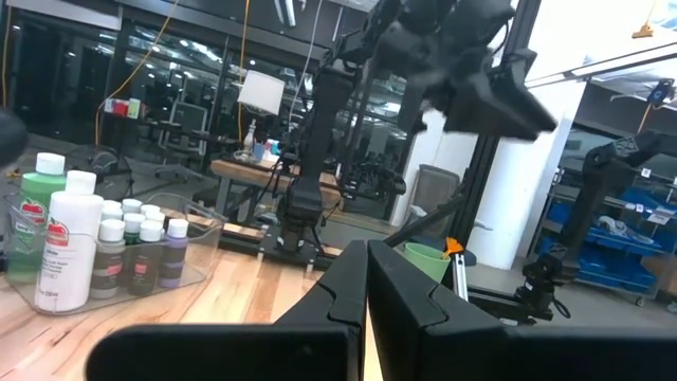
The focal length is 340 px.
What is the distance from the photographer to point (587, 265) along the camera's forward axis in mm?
4535

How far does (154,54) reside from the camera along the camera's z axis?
377.6 cm

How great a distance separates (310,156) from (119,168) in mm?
3563

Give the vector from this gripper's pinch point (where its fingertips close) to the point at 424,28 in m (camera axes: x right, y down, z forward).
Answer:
(0.081, -0.198, 0.259)

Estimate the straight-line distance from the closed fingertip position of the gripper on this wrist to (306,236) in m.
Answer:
0.667

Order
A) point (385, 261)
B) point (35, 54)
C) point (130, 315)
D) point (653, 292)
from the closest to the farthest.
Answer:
point (385, 261)
point (130, 315)
point (35, 54)
point (653, 292)

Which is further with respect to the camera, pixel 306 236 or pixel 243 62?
pixel 243 62

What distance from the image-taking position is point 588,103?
4157 millimetres

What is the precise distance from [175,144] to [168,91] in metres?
0.594

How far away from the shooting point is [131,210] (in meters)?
0.518

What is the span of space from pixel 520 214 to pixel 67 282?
4.056m

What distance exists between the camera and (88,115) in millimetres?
3783

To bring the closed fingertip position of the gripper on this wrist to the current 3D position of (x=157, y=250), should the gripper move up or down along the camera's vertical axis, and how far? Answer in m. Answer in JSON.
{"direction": "down", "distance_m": 0.058}

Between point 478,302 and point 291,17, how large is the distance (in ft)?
12.280

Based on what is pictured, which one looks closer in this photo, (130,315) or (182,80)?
(130,315)

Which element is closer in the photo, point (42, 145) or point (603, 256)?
point (42, 145)

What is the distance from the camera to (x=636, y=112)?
4.122m

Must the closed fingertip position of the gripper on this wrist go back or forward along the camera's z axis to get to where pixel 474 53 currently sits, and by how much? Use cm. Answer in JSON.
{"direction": "forward", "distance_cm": 23.1}

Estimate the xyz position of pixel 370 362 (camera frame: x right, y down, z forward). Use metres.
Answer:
(0.041, 0.231, 0.467)

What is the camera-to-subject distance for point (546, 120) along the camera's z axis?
1.043ft

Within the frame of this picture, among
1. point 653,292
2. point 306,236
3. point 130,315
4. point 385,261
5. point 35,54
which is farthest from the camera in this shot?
point 653,292

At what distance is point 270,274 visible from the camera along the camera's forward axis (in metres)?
0.666

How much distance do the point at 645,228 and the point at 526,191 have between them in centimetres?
200.3

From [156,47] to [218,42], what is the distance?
691 millimetres

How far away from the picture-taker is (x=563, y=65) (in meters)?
3.490

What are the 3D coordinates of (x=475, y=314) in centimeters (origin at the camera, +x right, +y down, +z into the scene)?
(2.4, 2.2, 6.2)

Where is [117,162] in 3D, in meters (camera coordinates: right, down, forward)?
(-2.289, -0.320, 3.486)
